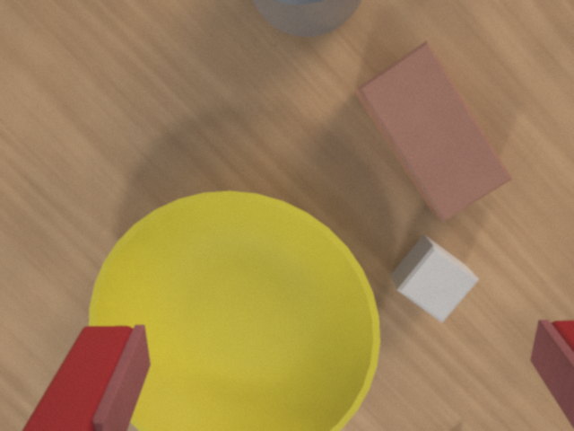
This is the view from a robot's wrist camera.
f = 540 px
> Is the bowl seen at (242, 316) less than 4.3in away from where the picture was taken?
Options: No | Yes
No
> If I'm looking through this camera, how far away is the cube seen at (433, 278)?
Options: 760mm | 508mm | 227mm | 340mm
227mm
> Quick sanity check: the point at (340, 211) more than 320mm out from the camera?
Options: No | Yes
No
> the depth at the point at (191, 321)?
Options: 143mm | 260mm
260mm
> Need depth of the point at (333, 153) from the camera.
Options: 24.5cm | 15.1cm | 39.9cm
24.5cm
